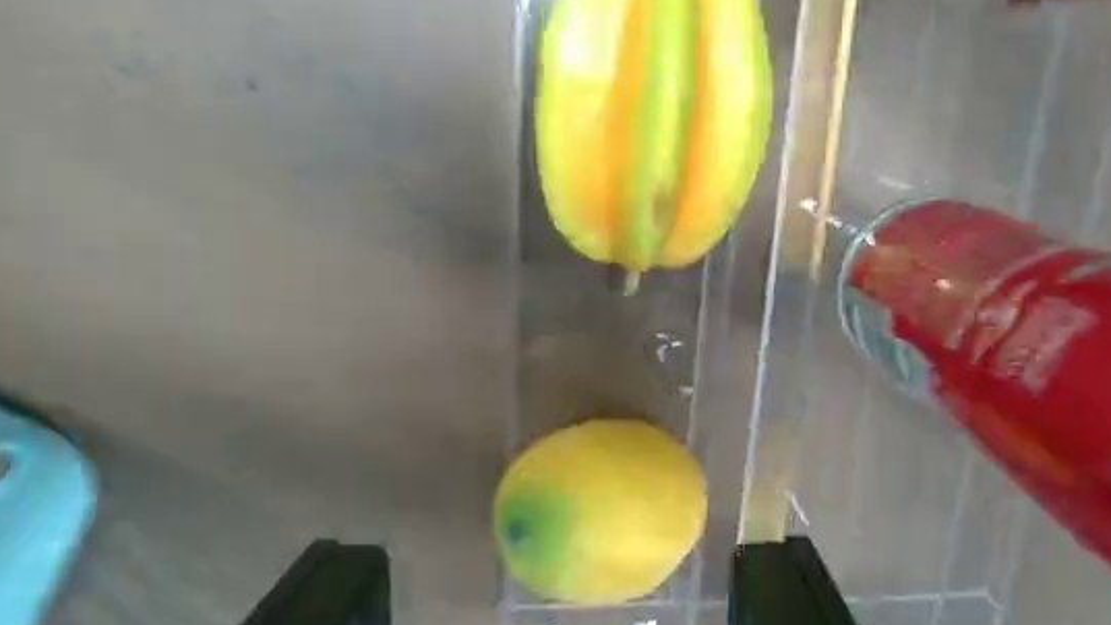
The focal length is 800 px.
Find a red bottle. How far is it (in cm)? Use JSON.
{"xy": [1074, 379], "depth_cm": 13.6}
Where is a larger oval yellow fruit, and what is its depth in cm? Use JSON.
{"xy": [652, 87], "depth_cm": 21.8}
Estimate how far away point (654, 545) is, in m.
0.258
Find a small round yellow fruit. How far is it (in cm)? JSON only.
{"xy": [601, 512], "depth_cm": 25.2}
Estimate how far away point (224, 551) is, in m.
0.313
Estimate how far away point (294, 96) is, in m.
0.268
